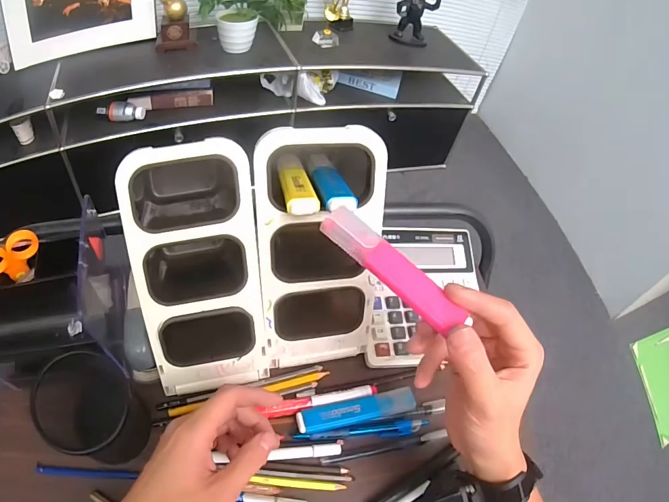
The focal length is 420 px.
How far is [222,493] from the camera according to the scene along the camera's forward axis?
26.3cm

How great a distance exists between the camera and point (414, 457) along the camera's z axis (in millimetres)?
383

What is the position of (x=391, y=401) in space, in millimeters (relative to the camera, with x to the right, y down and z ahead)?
(59, 148, 394)

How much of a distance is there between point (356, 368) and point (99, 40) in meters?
1.246

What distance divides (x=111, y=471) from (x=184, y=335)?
157 mm

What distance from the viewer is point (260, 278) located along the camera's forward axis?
13.95 inches

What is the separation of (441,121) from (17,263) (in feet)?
5.139

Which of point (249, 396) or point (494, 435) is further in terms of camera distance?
point (249, 396)

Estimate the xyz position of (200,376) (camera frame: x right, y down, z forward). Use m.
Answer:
(-0.123, 0.117, 0.362)

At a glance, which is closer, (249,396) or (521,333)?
(521,333)

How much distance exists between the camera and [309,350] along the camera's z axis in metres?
0.404

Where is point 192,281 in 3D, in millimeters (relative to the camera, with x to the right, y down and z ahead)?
(-123, 26, 349)

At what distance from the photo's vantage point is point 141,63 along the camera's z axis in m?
1.083

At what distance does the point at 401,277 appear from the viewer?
0.878 ft

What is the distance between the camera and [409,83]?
148.3cm

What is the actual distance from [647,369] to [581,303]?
1.508ft

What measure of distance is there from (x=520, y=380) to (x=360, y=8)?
1.468m

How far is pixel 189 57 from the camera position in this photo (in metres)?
1.135

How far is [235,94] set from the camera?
1249 mm

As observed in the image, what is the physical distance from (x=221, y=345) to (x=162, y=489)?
5.65 inches
